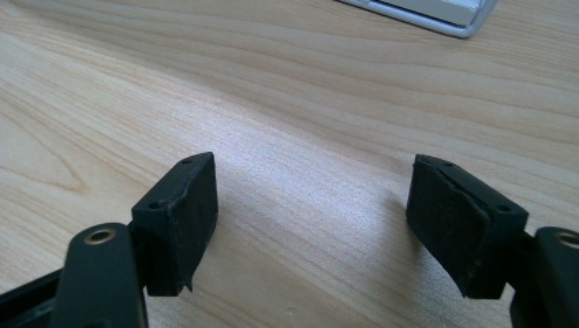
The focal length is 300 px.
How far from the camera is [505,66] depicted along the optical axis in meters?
0.141

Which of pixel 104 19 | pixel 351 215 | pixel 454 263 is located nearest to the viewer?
pixel 454 263

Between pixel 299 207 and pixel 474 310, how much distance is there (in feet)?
0.208

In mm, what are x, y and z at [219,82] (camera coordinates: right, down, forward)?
(-32, -37, 135)

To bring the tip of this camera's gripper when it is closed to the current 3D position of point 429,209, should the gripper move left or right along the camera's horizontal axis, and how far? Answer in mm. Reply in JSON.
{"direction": "right", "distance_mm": 30}

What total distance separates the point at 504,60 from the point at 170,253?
16.7 cm

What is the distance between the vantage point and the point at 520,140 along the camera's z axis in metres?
0.121

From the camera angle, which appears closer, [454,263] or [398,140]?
[454,263]

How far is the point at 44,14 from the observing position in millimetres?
158

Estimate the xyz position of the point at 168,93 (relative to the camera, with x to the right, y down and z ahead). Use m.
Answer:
(-0.054, -0.031, 0.132)

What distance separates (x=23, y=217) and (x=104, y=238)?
0.224 feet

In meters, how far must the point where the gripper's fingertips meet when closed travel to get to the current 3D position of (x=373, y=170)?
0.024

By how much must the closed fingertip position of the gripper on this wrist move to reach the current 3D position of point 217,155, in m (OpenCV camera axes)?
(-0.037, -0.010, 0.005)

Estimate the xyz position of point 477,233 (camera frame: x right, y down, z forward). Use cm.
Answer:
(4.1, 1.5, 6.4)

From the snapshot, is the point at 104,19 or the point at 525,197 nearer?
the point at 525,197

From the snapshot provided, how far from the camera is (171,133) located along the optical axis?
122 millimetres

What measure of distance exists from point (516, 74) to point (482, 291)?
0.390ft

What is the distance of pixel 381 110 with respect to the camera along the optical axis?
0.419 feet

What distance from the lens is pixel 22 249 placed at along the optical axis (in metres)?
0.099

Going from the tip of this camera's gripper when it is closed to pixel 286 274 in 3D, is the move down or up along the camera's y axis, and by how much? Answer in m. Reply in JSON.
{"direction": "down", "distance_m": 0.029}

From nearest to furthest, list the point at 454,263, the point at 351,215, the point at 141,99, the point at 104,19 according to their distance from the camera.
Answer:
the point at 454,263 → the point at 351,215 → the point at 141,99 → the point at 104,19

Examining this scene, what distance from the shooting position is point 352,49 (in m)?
0.145

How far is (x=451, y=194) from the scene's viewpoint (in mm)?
73

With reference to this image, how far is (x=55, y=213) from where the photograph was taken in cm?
10.5

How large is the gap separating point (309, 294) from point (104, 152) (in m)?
0.095

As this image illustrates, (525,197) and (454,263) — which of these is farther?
(525,197)
